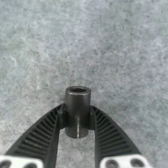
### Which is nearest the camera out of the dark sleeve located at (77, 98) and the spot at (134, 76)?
the dark sleeve located at (77, 98)

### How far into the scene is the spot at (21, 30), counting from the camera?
14.7cm

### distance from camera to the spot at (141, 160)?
7.3cm

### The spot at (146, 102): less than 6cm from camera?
no

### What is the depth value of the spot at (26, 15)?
14.7cm

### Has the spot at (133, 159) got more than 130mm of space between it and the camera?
no

